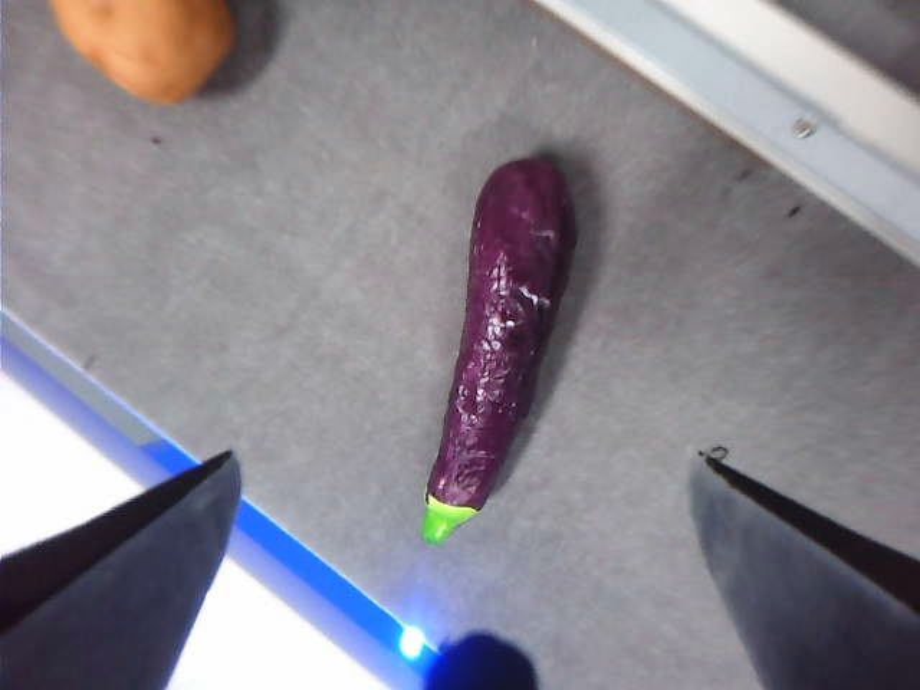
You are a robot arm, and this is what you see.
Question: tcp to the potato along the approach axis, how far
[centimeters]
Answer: 15.4 cm or so.

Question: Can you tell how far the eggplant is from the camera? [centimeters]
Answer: The depth is 25.6 cm.

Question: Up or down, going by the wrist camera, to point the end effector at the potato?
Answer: It's up.

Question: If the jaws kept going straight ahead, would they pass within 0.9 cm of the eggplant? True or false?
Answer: False

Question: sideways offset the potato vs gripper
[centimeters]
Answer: From here, 12.2 cm to the left.

